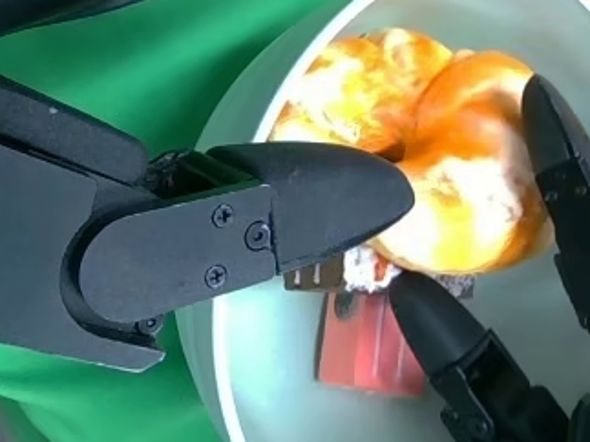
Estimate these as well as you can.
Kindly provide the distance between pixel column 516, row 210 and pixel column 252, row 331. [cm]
11.0
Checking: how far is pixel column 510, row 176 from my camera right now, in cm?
23.3
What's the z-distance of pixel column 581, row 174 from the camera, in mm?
213
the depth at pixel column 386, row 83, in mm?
241
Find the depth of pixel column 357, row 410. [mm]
305
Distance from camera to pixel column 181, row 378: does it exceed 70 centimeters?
No.
